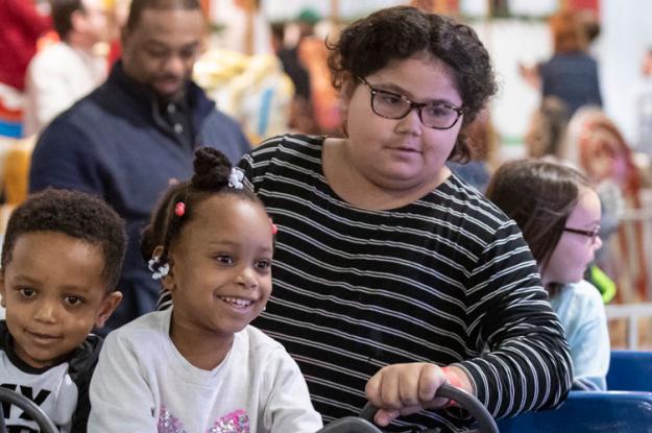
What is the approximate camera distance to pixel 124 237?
394 centimetres

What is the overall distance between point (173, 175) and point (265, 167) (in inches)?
77.2

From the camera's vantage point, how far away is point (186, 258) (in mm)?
3354

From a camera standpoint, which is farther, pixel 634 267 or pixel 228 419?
pixel 634 267

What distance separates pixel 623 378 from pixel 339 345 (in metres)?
1.27

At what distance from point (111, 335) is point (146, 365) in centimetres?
12

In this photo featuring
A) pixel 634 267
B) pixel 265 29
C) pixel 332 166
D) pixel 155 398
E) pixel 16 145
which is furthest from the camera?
pixel 265 29

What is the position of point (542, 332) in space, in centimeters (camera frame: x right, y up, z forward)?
(36, -19, 361)

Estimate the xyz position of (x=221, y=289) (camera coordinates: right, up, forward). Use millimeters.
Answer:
(-157, -110, 3270)

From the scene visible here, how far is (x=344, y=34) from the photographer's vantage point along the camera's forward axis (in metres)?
4.09

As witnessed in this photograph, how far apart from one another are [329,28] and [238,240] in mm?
12605

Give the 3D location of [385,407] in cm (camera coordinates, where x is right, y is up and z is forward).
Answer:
(9, -28, 322)

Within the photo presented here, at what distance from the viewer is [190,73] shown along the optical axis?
248 inches

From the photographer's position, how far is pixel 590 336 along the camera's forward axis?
15.5ft

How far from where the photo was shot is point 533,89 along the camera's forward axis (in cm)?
1754

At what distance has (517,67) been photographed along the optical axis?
1660 centimetres

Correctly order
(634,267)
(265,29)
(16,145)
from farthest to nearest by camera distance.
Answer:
1. (265,29)
2. (634,267)
3. (16,145)

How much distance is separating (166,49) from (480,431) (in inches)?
121

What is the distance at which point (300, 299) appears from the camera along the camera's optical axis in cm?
385

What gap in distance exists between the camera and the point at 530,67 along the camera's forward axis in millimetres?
16346

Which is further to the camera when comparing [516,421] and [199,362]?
[516,421]

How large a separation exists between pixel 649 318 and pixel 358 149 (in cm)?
763

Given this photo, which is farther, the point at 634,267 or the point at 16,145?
the point at 634,267
